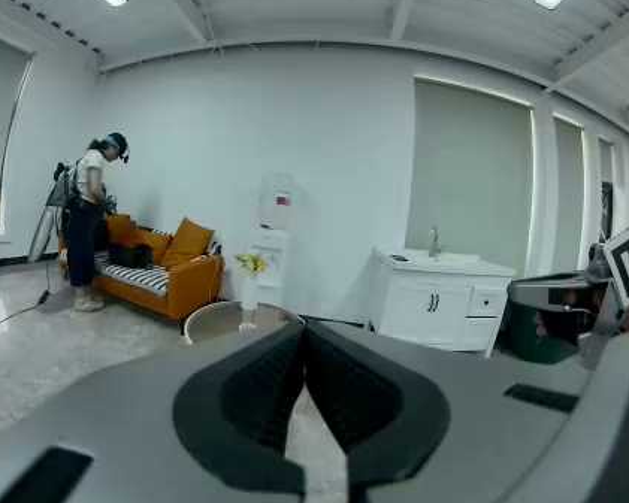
**What's the camera depth reading for the point at (x=112, y=63)?**
1.70 m.

**Calculate the distance from the point at (x=386, y=184) to the point at (x=326, y=106).**
I'd say 0.89 m.

**depth of the point at (x=321, y=167)**
I'd estimate 1.87 m.

**Give me the range from the camera to the point at (x=169, y=215).**
2.08 m, roughly.

**Calculate the distance from the point at (x=338, y=309) to the point at (x=169, y=215).**
Somewhere around 1.93 m.

**does the point at (x=326, y=106) sit further than 0.71 m away from the lens**
yep

